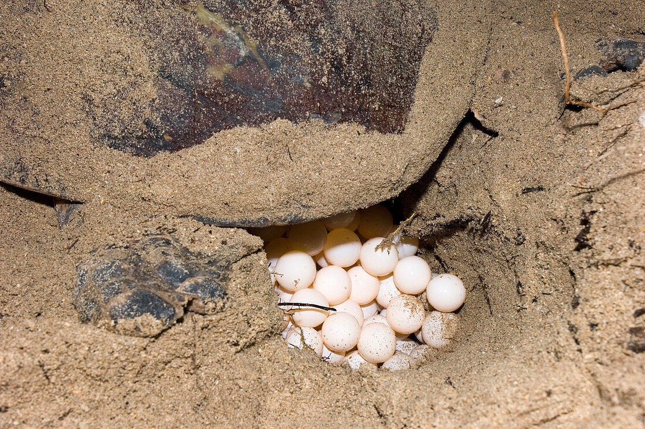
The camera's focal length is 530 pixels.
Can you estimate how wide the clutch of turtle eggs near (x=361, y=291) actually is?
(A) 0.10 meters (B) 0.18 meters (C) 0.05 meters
B
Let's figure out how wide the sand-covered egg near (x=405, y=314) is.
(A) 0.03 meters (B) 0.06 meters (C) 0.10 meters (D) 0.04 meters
D
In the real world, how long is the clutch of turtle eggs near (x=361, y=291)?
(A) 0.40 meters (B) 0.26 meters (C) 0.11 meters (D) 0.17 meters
B
